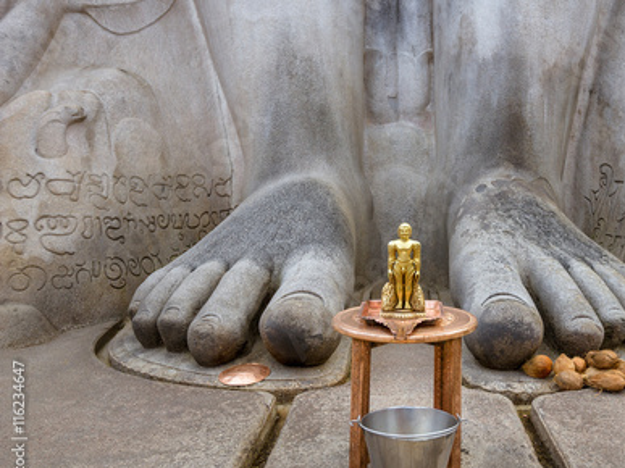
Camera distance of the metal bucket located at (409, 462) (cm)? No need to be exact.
250 cm
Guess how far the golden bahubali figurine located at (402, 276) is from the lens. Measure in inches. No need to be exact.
109 in
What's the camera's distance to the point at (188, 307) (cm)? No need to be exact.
370 cm
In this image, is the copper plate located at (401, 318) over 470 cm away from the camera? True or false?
false
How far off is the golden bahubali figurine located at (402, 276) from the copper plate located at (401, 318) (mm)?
140 mm
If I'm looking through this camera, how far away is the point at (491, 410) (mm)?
3227 mm
